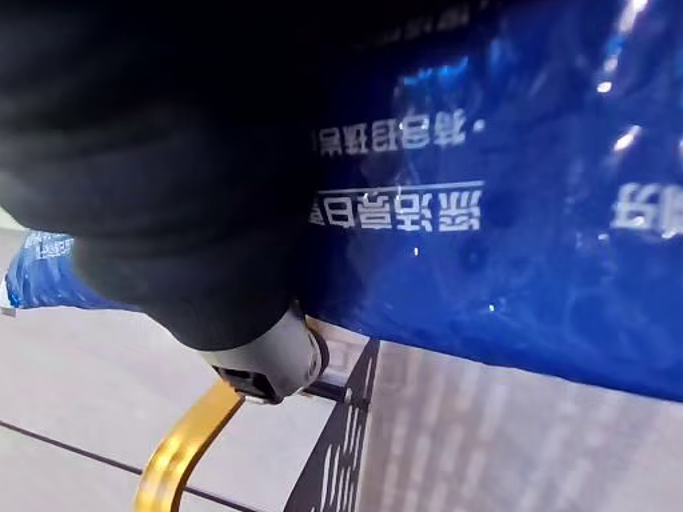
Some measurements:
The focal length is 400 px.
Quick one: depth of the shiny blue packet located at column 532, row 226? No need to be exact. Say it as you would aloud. Six centimetres.
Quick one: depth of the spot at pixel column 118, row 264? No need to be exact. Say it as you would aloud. Six centimetres.
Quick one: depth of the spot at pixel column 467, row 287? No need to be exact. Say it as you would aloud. Seven centimetres.
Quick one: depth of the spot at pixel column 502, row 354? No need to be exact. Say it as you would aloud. Seven centimetres.
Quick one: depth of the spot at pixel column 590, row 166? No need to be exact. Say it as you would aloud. Five centimetres.
